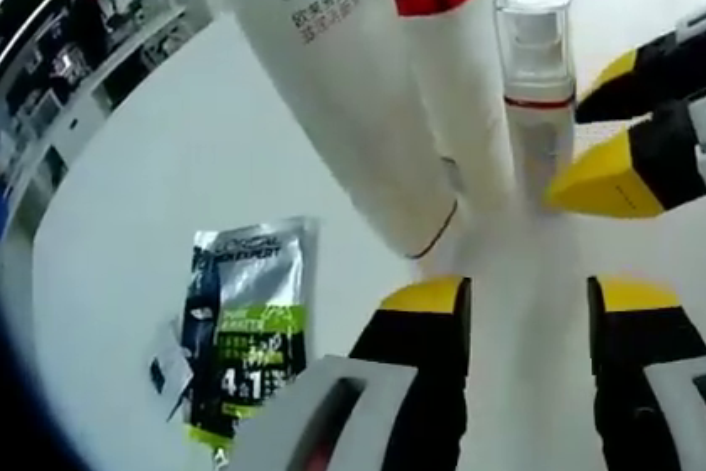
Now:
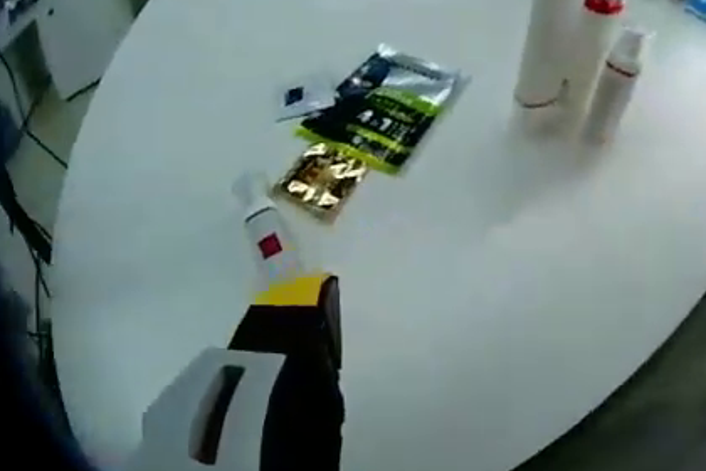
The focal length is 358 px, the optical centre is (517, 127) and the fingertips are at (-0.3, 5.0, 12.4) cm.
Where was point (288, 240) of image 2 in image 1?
out of view
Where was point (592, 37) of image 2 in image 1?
[447, 64]
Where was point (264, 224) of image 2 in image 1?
out of view
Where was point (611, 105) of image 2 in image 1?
[551, 164]
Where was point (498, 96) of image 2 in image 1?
[362, 256]
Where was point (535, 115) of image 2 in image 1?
[439, 250]
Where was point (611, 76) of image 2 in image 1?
[524, 119]
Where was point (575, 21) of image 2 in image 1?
[393, 53]
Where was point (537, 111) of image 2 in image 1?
[438, 246]
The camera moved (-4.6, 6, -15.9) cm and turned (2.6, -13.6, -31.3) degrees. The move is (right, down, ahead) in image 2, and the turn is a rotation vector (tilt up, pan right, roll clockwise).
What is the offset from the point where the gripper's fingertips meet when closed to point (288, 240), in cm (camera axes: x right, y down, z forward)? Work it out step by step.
Same point in image 1: out of view, so can't triangulate
Depth by eye ≈ 18.1 cm
Right of the camera ≈ -14.3 cm
Down from the camera ≈ 7.0 cm
Offset = (right, down, depth) − fingertips = (-14.3, 7.0, 18.1) − (-0.3, 5.0, 12.4) = (-14.0, 2.0, 5.7) cm
If I closed now, would that point be between the fingertips? no
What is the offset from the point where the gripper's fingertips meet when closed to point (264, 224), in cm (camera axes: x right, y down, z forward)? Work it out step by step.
Same point in image 1: out of view, so can't triangulate
Depth by eye ≈ 17.9 cm
Right of the camera ≈ -16.1 cm
Down from the camera ≈ 6.2 cm
Offset = (right, down, depth) − fingertips = (-16.1, 6.2, 17.9) − (-0.3, 5.0, 12.4) = (-15.8, 1.2, 5.5) cm
If I closed now, would that point be between the fingertips? no
